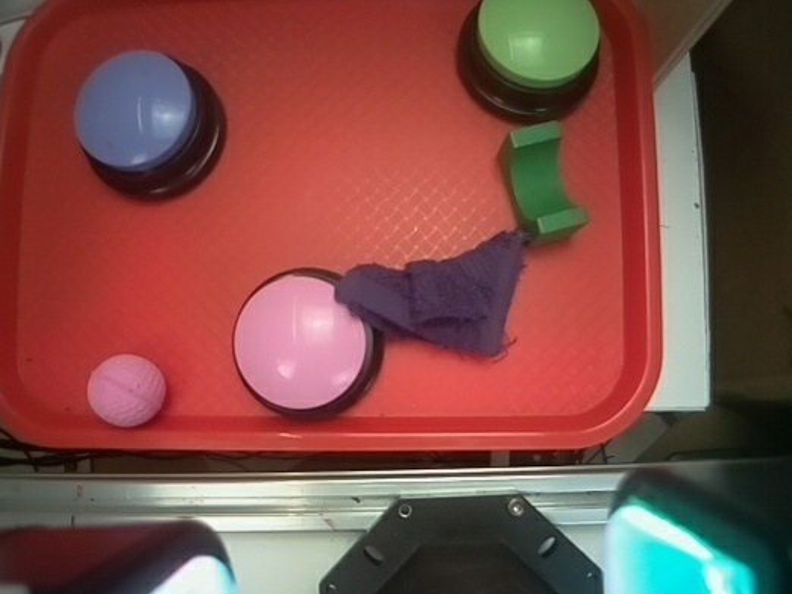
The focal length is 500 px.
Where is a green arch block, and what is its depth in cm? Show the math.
Location: (540, 176)
Edge pixels: (525, 128), (559, 239)
Span in pixels = √((559 − 525)² + (239 − 128)²) = 116 px
Actual span ≈ 6.2 cm
Depth = focal length × actual span / span in pixels = 500 × 6.2 / 116 = 26.7 cm
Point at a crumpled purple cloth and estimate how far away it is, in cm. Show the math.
Location: (442, 293)
Edge pixels: (361, 265), (513, 296)
Span in pixels = √((513 − 361)² + (296 − 265)²) = 155 px
Actual span ≈ 8.6 cm
Depth = focal length × actual span / span in pixels = 500 × 8.6 / 155 = 27.7 cm
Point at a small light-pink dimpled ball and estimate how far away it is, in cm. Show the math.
Location: (128, 392)
Edge pixels: (87, 391), (166, 391)
Span in pixels = 166 − 87 = 79 px
Actual span ≈ 4.1 cm
Depth = focal length × actual span / span in pixels = 500 × 4.1 / 79 = 25.9 cm
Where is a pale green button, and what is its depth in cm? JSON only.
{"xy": [531, 46], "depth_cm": 26.6}
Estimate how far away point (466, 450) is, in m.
0.277
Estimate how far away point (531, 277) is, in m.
0.288
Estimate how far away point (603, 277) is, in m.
0.290
